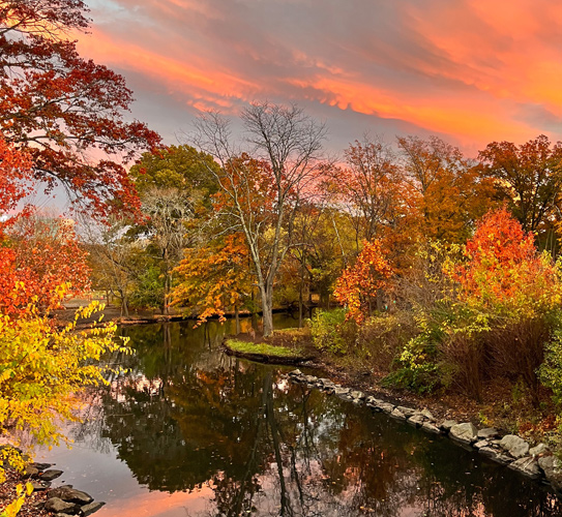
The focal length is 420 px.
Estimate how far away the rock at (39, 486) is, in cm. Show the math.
Edge pixels: (31, 484), (50, 485)
Actual size ~ 33.7 cm
Size in pixels = sqrt((50 - 31)**2 + (485 - 484)**2) = 19 px
Depth = focal length * actual size / size in pixels = 420 * 33.7 / 19 = 744.9 cm
